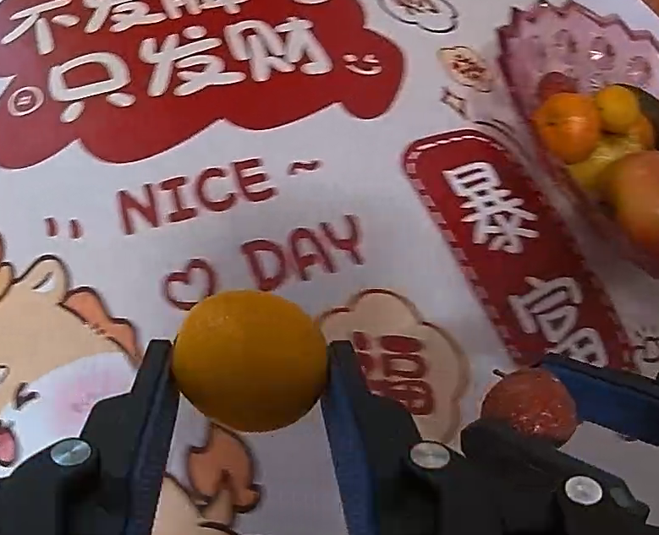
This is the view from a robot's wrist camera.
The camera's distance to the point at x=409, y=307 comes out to twenty-eight centimetres.
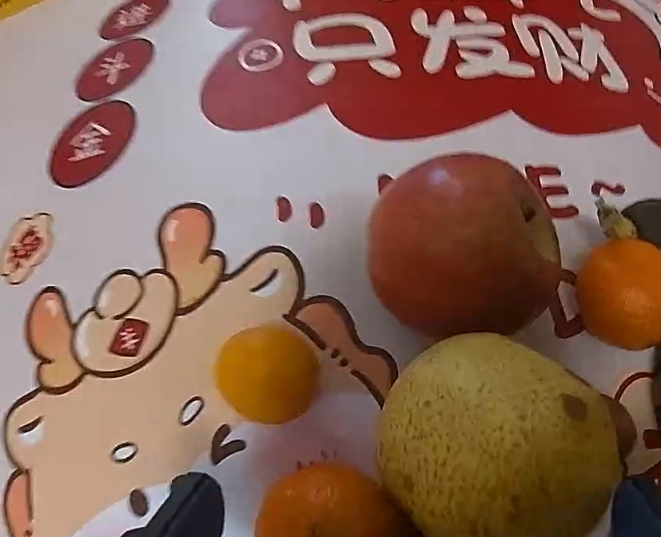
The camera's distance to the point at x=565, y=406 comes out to ten centimetres.
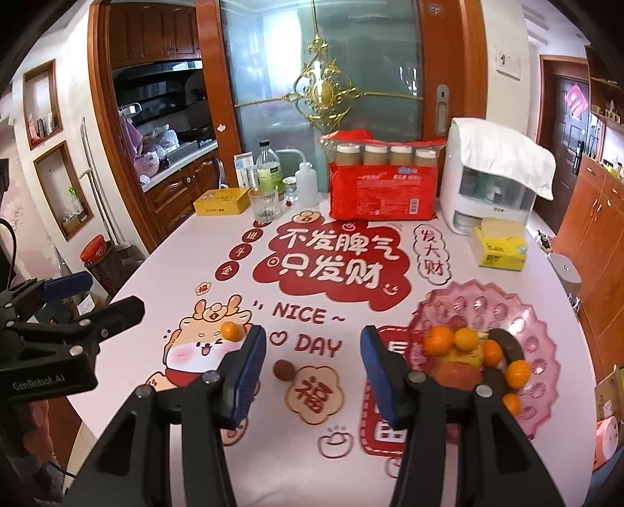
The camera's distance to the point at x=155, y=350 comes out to thirty-six centimetres.
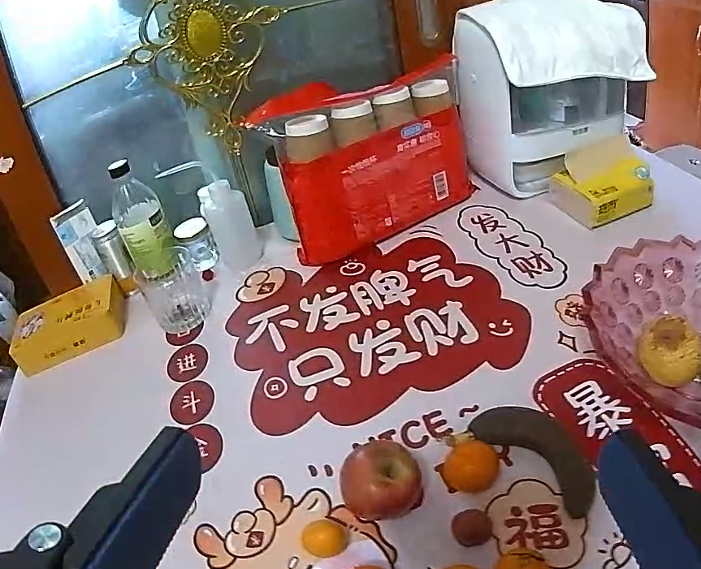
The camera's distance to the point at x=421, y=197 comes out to sixty-nine centimetres.
